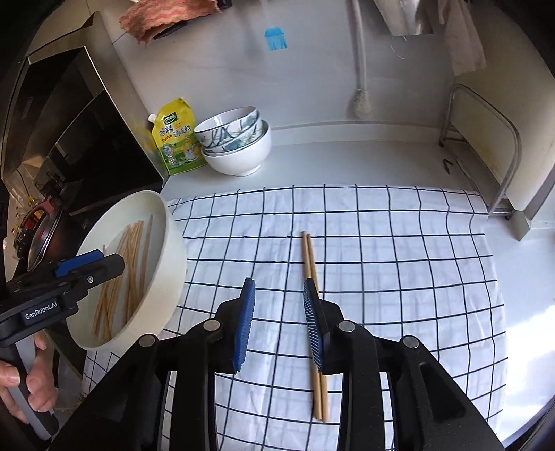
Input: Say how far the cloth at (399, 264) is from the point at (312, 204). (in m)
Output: ~0.149 m
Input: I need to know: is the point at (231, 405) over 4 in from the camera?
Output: yes
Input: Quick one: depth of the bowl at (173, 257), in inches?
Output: The camera is 9.9 in from the bowl at (173, 257).
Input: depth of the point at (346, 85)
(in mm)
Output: Looks like 316 mm.
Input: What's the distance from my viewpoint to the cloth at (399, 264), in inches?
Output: Its depth is about 9.4 in.
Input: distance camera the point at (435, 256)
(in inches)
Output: Approximately 9.0 in.
